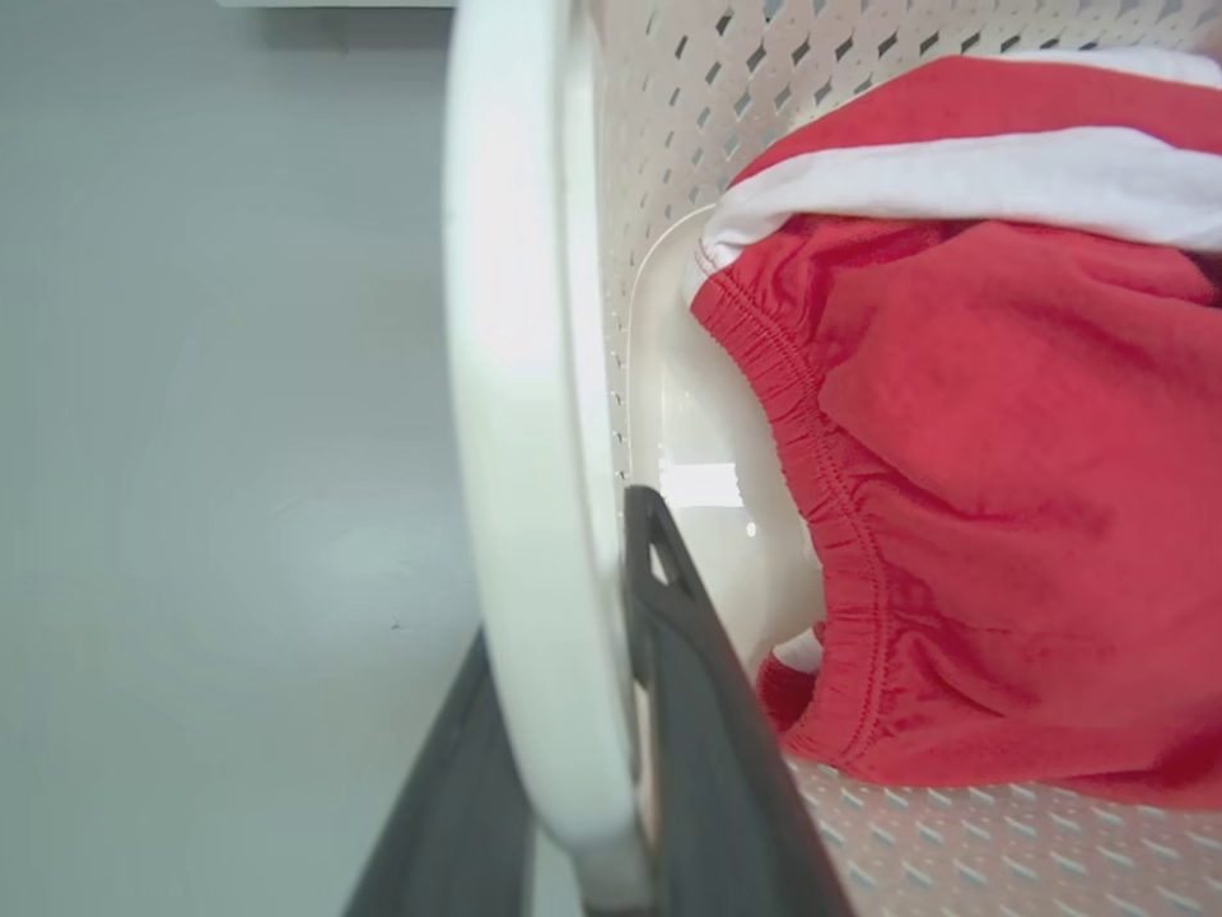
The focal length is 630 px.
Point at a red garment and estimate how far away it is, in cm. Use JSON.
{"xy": [1094, 456], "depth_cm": 12.7}
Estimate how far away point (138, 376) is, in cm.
20.0
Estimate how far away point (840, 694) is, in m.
0.159
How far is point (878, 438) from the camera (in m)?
0.146
